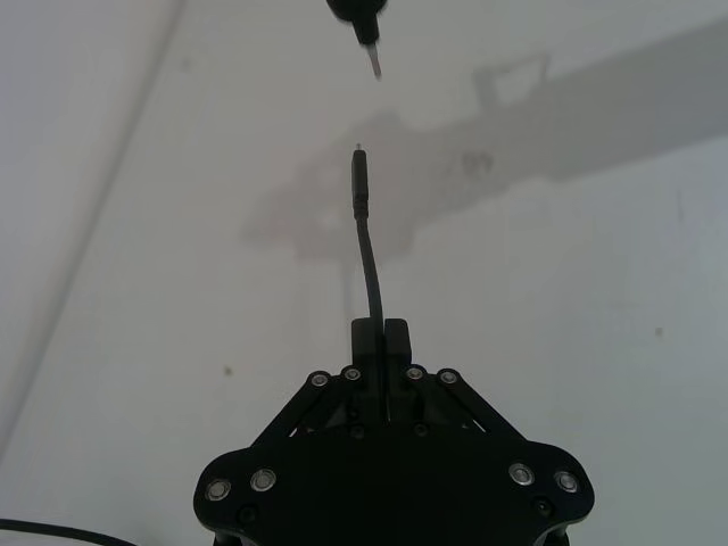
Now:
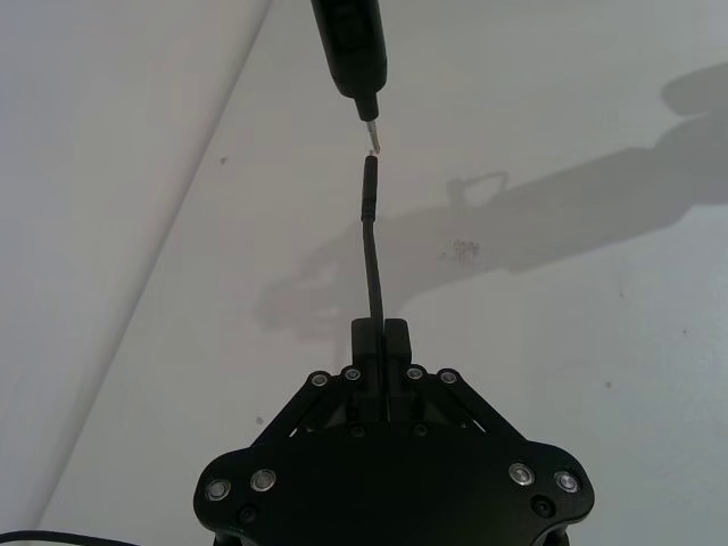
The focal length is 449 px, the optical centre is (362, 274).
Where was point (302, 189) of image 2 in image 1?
[279, 96]
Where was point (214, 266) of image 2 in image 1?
[177, 191]
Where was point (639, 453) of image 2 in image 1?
[698, 416]
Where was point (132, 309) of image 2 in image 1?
[89, 244]
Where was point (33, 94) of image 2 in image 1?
out of view
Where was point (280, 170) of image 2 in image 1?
[253, 75]
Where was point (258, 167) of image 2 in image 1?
[228, 73]
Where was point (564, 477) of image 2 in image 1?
on the gripper
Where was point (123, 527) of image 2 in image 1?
[79, 488]
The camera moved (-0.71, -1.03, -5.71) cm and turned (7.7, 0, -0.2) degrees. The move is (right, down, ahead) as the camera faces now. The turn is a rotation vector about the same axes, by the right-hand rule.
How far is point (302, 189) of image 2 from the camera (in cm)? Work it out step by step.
Match in image 1: (279, 96)
Lens distortion: small
Without the rotation = (279, 96) rotated by (-7.7, 0, 0.2) degrees = (283, 162)
Shift in y = 162 - 189 = -27 px
Pixels from centre = 162 - 274 = -112 px
Depth = (focal length · move down - pixels from centre · move ahead) / shift = (449 · (-1.03) - (-112) · (-5.71)) / (-27) = (-462.47 - 639.52) / (-27) = -1101.99 / (-27) = 40.8 cm
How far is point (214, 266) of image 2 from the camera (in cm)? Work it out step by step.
Match in image 1: (177, 191)
Lens distortion: small
Without the rotation = (177, 191) rotated by (-7.7, 0, 0.2) degrees = (180, 252)
Shift in x = 180 - 214 = -34 px
Pixels from centre = 180 - 362 = -182 px
Depth = (focal length · move right - pixels from centre · move ahead) / shift = (449 · (-0.71) - (-182) · (-5.71)) / (-34) = (-318.79 - 1039.22) / (-34) = -1358.01 / (-34) = 39.9 cm
